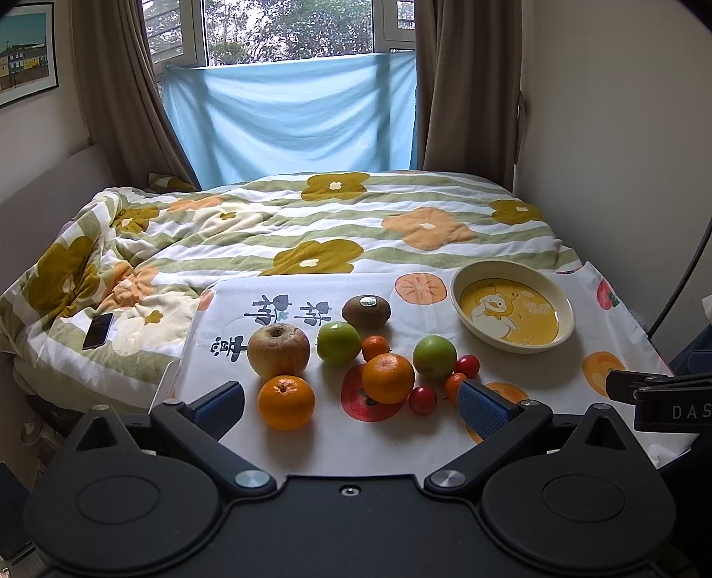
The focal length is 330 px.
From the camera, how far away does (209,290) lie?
0.53m

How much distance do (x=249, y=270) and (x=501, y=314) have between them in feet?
2.25

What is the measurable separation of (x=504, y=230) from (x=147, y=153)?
176.6 cm

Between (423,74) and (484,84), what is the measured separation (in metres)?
0.30

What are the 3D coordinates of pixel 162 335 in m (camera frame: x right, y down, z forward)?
(-0.449, 0.065, 0.703)

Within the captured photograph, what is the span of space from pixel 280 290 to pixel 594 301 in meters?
0.55

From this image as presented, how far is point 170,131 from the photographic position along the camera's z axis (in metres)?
1.36

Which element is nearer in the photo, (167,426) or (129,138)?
(167,426)

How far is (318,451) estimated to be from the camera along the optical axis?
320 mm

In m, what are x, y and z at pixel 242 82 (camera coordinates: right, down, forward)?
(-0.538, -1.128, 1.309)

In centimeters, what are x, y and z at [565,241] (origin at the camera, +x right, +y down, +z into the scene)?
(88.6, -27.4, 113.5)

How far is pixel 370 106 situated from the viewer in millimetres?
1455

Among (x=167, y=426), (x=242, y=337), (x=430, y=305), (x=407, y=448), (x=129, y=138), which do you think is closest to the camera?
(x=167, y=426)

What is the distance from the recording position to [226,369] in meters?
0.40

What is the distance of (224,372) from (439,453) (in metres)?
0.28

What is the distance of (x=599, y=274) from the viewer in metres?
0.49

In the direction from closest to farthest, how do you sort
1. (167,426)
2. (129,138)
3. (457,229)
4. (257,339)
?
(167,426) < (257,339) < (457,229) < (129,138)

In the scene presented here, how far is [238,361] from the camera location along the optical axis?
0.41 metres

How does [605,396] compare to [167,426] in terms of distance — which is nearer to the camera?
[167,426]

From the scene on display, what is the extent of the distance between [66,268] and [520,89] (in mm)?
1969

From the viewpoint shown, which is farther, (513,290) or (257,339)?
(513,290)

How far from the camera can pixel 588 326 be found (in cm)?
43.3

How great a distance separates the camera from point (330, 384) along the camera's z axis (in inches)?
15.15
